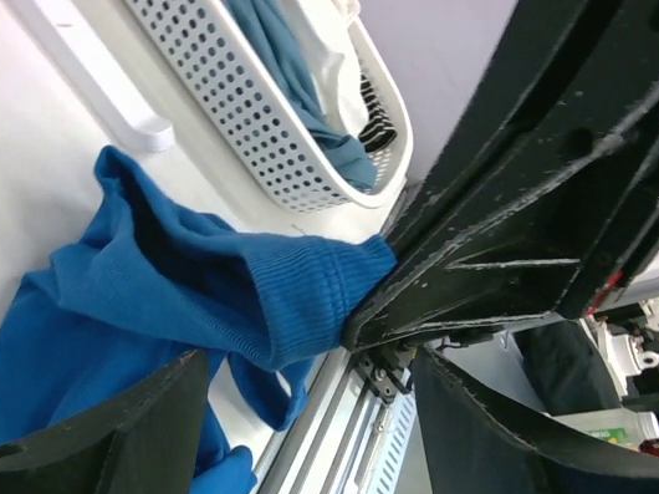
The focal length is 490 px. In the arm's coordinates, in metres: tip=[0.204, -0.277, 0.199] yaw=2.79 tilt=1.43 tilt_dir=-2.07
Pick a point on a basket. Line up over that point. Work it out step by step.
Basket: pixel (195, 34)
Spot straight below the gripper: (309, 361)
Gap right in the picture ≈ 0.002 m
Gap up in the picture ≈ 0.298 m
Picture right, in the arm's axes = (cos(yaw), sin(yaw)) = (cos(2.79), sin(2.79)) = (-0.939, 0.344)
Picture up, in the arm's axes = (-sin(yaw), cos(yaw)) = (-0.344, -0.939)
Move = gap right × picture right + gap up × picture up = 0.002 × (-0.939, 0.344) + 0.298 × (-0.344, -0.939) = (-0.104, -0.279) m
New position = tip + move = (0.204, -0.277) + (-0.104, -0.279) = (0.100, -0.556) m
Distance to move = √((-0.104)² + (-0.279)²) = 0.298 m
Lined up before the move (within 0.02 m)? 0.298 ≥ 0.02, so no
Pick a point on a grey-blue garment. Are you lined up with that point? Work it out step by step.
Grey-blue garment: pixel (262, 24)
Spot straight below the gripper: (309, 361)
Gap right in the picture ≈ 0.043 m, after correcting for the viewing angle (in raw pixels, the point is left of the landing spot)
Gap up in the picture ≈ 0.329 m
Picture right, in the arm's axes = (cos(yaw), sin(yaw)) = (cos(2.79), sin(2.79)) = (-0.939, 0.344)
Picture up, in the arm's axes = (-sin(yaw), cos(yaw)) = (-0.344, -0.939)
Move = gap right × picture right + gap up × picture up = 0.043 × (-0.939, 0.344) + 0.329 × (-0.344, -0.939) = (-0.154, -0.294) m
New position = tip + move = (0.204, -0.277) + (-0.154, -0.294) = (0.050, -0.571) m
Distance to move = √((-0.154)² + (-0.294)²) = 0.332 m
Lined up (within 0.02 m)? 0.332 ≥ 0.02, so no
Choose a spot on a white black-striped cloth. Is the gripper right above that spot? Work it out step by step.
White black-striped cloth: pixel (378, 136)
Spot straight below the gripper: (309, 361)
Gap right in the picture ≈ 0.228 m
Gap up in the picture ≈ 0.358 m
Picture right, in the arm's axes = (cos(yaw), sin(yaw)) = (cos(2.79), sin(2.79)) = (-0.939, 0.344)
Picture up, in the arm's axes = (-sin(yaw), cos(yaw)) = (-0.344, -0.939)
Move = gap right × picture right + gap up × picture up = 0.228 × (-0.939, 0.344) + 0.358 × (-0.344, -0.939) = (-0.337, -0.258) m
New position = tip + move = (0.204, -0.277) + (-0.337, -0.258) = (-0.133, -0.535) m
Distance to move = √((-0.337)² + (-0.258)²) = 0.424 m
Lined up (within 0.02 m)? 0.424 ≥ 0.02, so no
